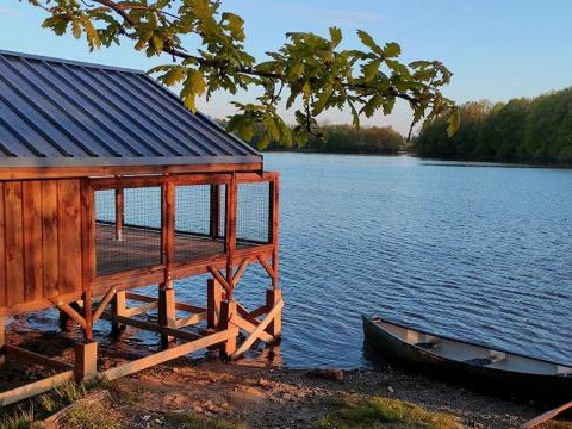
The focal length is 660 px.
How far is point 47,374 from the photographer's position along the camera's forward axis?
12.1 metres

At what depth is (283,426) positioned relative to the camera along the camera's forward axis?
9.13 metres

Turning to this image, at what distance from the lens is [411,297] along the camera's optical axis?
22.2m

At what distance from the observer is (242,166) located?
499 inches

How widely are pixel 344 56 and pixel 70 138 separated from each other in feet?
23.4

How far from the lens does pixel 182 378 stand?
40.0 ft

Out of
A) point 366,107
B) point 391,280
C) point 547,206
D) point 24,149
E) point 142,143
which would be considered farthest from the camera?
point 547,206

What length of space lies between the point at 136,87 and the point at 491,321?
12.5 m

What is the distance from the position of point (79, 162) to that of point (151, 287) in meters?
13.0

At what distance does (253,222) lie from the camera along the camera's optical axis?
1568cm

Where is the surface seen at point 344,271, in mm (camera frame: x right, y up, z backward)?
(2315, -2219, -25665)

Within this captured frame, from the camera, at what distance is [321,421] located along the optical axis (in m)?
9.14

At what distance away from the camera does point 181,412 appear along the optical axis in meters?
9.38

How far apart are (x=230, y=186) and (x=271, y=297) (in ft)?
12.3

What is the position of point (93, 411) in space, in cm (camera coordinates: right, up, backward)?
(-254, -261, -878)

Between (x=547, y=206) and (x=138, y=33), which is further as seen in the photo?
(x=547, y=206)

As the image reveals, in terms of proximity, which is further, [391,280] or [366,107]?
[391,280]

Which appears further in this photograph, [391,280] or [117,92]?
[391,280]

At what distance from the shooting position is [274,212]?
14145 millimetres

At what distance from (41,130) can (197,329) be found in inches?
335

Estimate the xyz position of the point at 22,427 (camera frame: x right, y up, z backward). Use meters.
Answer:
(-3.21, -2.59, -8.11)

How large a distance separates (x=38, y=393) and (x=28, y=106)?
4.45m

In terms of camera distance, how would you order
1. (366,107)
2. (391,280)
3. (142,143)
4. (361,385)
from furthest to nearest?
1. (391,280)
2. (361,385)
3. (142,143)
4. (366,107)
